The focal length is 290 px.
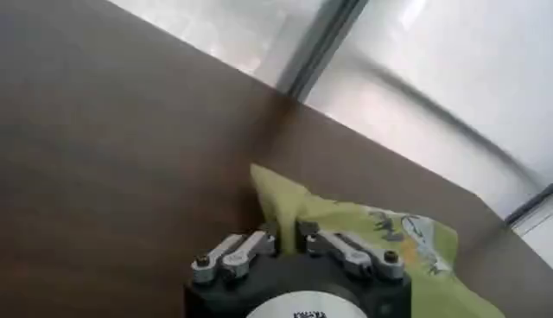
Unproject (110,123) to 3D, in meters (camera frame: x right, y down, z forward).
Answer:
(-0.154, -0.034, 0.266)

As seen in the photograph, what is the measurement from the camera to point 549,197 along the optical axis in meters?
1.09

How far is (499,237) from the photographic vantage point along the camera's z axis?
65.9 centimetres

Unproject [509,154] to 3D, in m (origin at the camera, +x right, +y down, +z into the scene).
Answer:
(0.841, -0.018, 1.013)

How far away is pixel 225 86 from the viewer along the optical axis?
0.47 meters

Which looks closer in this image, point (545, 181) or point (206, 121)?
point (206, 121)

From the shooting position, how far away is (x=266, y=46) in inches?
28.24

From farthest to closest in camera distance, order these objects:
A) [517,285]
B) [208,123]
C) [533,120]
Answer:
[533,120]
[517,285]
[208,123]

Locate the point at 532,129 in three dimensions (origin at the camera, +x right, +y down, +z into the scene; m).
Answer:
(0.875, -0.102, 0.960)

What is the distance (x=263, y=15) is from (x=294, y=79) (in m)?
0.18

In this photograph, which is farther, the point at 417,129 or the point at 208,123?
the point at 417,129

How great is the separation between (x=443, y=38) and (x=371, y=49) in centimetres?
19.5

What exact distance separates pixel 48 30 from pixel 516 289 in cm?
78.7

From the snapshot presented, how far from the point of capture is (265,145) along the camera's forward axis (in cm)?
39.6

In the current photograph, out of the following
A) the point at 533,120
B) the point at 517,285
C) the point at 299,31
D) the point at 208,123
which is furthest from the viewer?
the point at 533,120

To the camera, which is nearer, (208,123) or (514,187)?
(208,123)

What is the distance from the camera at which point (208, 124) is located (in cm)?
35.7

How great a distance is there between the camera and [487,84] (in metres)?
0.85

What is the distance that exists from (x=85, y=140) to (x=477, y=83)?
1.00m

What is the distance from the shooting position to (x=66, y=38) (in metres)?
0.34

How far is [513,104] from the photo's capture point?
2.947 feet

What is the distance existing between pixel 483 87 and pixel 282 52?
0.62 metres

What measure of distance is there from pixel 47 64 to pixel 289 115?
1.153 ft
